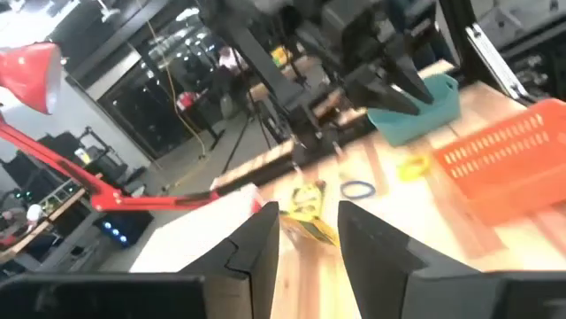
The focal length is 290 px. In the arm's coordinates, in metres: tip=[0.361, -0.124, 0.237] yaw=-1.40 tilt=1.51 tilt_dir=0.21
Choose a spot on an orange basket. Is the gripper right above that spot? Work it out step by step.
Orange basket: at (504, 163)
Spot straight below the gripper: below the picture
Gap right in the picture ≈ 0.192 m
Gap up in the picture ≈ 0.252 m
Picture right, in the arm's axes = (cos(yaw), sin(yaw)) = (cos(-1.40), sin(-1.40)) = (0.170, -0.985)
Picture up, in the arm's axes = (-sin(yaw), cos(yaw)) = (0.985, 0.170)
Move = gap right × picture right + gap up × picture up = 0.192 × (0.170, -0.985) + 0.252 × (0.985, 0.170) = (0.281, -0.146) m
Target = tip + move = (0.361, -0.124) + (0.281, -0.146) = (0.642, -0.270) m
Distance to move = √(0.281² + (-0.146)²) = 0.317 m
Lined up (within 0.02 m)? 0.317 ≥ 0.02, so no
